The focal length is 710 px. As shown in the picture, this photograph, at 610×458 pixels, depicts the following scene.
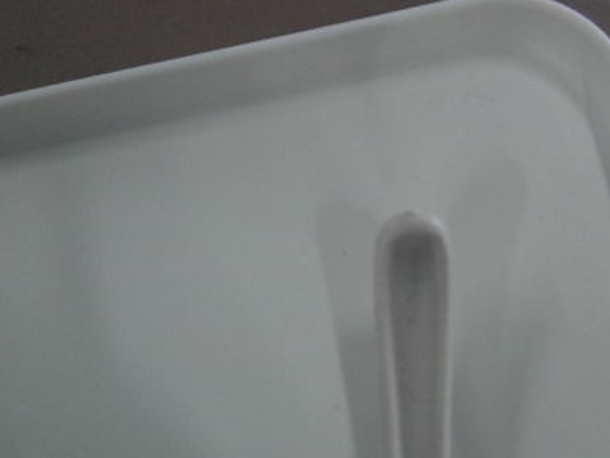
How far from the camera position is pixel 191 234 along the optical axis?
18.6cm

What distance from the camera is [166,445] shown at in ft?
0.575

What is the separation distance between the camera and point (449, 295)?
0.563 feet

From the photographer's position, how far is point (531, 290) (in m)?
0.171

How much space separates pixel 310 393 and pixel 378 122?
7.1cm

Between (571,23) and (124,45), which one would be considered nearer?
(571,23)

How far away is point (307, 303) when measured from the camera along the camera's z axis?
0.178m

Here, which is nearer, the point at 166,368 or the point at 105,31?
the point at 166,368

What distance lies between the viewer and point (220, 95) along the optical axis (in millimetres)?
188

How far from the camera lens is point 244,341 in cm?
17.8

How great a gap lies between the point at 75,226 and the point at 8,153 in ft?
0.088

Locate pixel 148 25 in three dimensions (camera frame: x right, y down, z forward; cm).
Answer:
(-4.3, -5.7, 20.2)

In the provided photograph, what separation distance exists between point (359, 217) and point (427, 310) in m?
0.029

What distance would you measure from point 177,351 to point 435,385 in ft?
0.210

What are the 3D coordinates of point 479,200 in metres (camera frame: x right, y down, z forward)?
(0.044, -0.007, 0.177)

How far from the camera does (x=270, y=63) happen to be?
0.609 feet

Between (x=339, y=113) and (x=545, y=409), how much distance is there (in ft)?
0.297

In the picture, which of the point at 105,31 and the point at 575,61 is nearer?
the point at 575,61

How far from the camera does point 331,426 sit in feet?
0.560

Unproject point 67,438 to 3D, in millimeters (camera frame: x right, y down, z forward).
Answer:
(-57, 51, 179)

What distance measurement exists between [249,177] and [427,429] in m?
0.077
